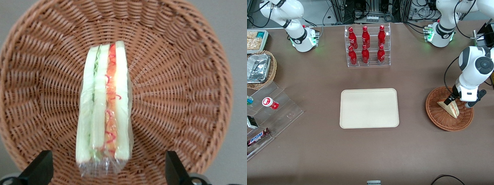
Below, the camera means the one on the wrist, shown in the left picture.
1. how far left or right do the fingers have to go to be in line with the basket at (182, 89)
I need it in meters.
0.095 meters to the right, approximately.
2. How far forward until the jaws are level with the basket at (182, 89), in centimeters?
11.5 centimeters ahead.
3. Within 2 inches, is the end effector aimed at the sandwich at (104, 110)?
yes
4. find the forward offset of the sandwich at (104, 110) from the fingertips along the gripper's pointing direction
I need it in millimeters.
About 20 millimeters.
